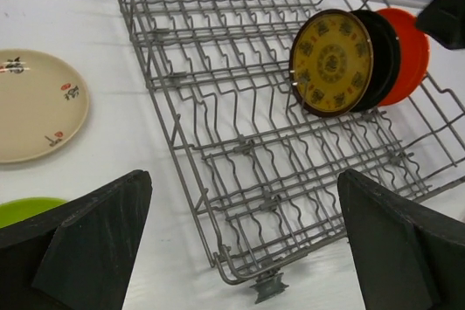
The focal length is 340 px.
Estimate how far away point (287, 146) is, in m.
0.473
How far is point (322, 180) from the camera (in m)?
0.468
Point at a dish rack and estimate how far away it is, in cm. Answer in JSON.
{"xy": [213, 15], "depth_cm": 56.1}
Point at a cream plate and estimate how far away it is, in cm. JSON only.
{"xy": [32, 99], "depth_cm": 39.3}
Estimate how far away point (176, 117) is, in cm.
39.1
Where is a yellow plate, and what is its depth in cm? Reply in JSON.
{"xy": [331, 54], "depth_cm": 47.9}
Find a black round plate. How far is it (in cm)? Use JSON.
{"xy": [384, 37], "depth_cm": 46.3}
